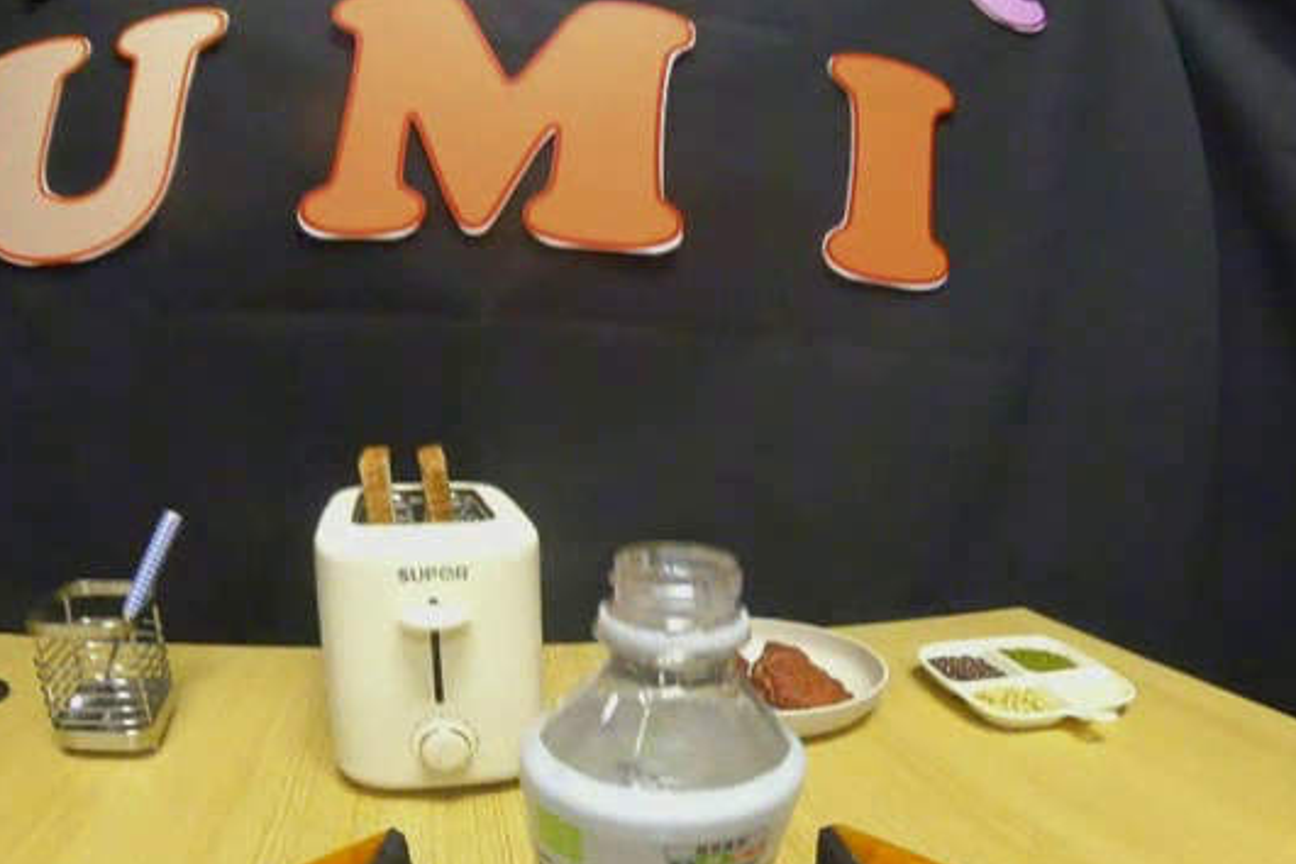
Is it untrue that the white toaster is not right of the straw?
Yes
Which direction, left or right, should a viewer glance to move from the white toaster over to the straw in this picture?
Left
